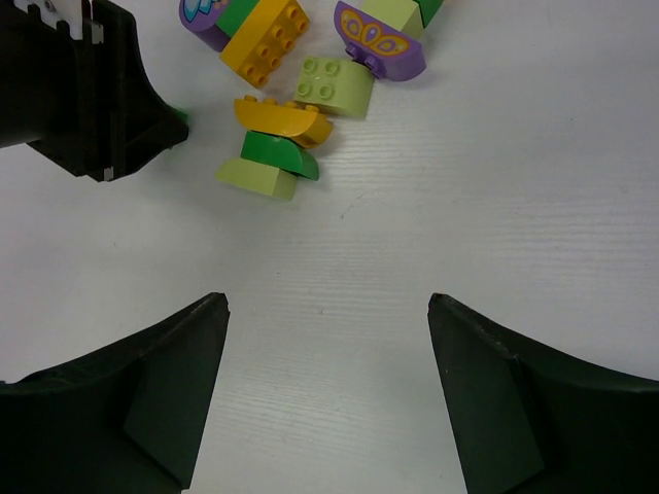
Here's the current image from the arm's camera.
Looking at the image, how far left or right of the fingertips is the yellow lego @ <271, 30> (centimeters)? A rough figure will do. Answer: Should be 4 cm to the left.
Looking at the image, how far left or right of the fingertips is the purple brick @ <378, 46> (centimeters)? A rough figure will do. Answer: Should be 3 cm to the right.
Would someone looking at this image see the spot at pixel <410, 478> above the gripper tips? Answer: No.
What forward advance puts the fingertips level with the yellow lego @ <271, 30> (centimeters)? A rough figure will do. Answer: 20 cm forward.
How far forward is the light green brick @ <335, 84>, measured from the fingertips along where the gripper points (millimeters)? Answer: 171 mm more.
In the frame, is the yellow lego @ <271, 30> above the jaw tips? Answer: Yes.
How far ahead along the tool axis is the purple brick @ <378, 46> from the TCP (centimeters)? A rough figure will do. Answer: 17 cm or so.
